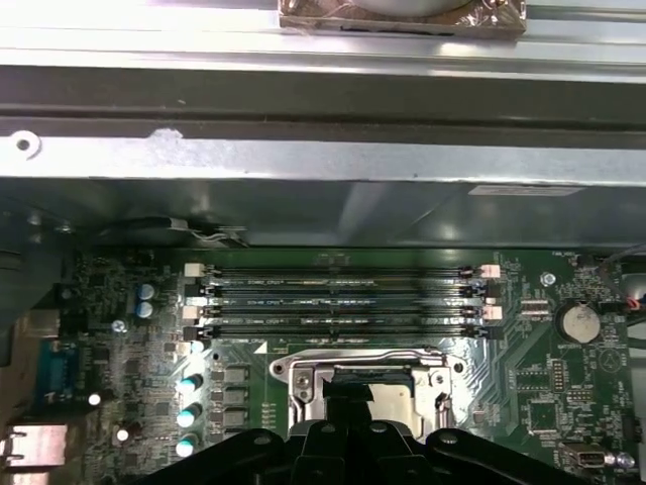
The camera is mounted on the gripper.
### What's the camera depth reading for the cpu @ (402, 400) (cm)? Number only.
20.2

### What's the camera depth reading for pixel (353, 114) (cm)? Number only.
6.8

### What's the camera depth reading for pixel (221, 312) (cm)? Number only.
20.9

### What's the camera depth reading for pixel (245, 274) (cm)? Number only.
21.3

### What's the camera depth reading for pixel (77, 340) (cm)? Number only.
20.7

### What's the camera depth reading for pixel (130, 408) (cm)? Number only.
20.3

